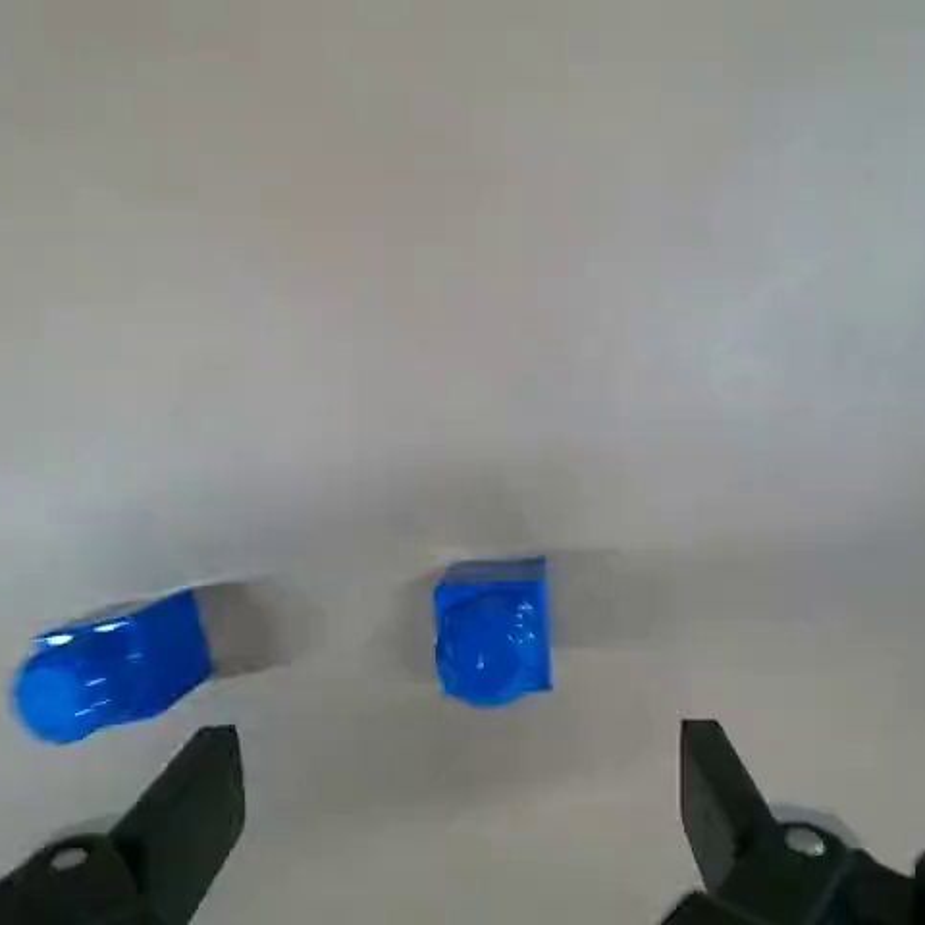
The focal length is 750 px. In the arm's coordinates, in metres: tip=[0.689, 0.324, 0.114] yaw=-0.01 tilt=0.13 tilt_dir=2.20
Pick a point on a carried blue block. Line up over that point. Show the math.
Carried blue block: at (492, 650)
Going straight down, the gripper lands at: (498, 647)
Offset right in the image ≈ -0.002 m
Offset up in the image ≈ -0.001 m
Image right, in the arm's axes = (cos(yaw), sin(yaw)) = (cos(-0.01), sin(-0.01)) = (1.000, -0.010)
Image up, in the arm's axes = (-sin(yaw), cos(yaw)) = (0.010, 1.000)
Move = offset right × image right + offset up × image up = -0.002 × (1.000, -0.010) + (-0.001) × (0.010, 1.000) = (-0.002, -0.001) m
Target = tip + move = (0.689, 0.324) + (-0.002, -0.001) = (0.687, 0.323) m
Length of the move = √((-0.002)² + (-0.001)²) = 0.002 m
Lined up before moving (within 0.02 m)? 0.002 < 0.02, so yes
